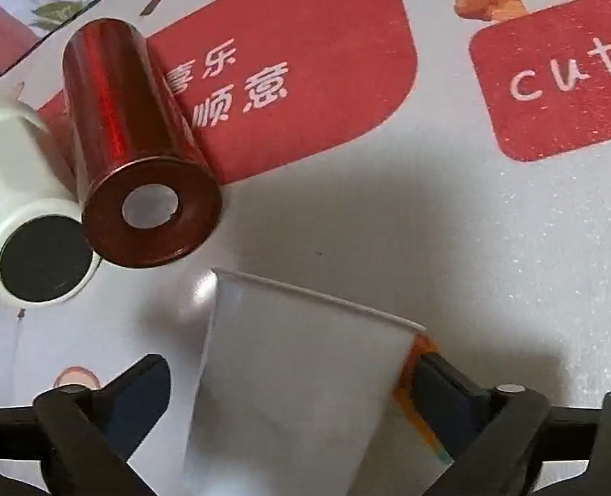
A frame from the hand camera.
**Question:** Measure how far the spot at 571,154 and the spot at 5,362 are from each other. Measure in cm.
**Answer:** roughly 33.4 centimeters

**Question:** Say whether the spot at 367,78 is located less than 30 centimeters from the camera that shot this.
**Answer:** yes

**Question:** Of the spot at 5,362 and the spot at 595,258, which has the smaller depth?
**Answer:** the spot at 595,258

